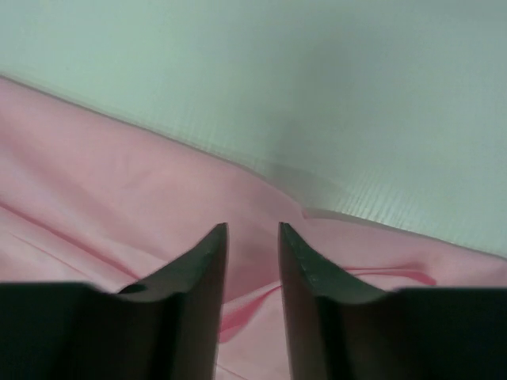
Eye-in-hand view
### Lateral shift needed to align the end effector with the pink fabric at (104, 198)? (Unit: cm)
Left 11.5 cm.

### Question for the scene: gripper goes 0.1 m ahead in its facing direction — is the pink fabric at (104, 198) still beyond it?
No.

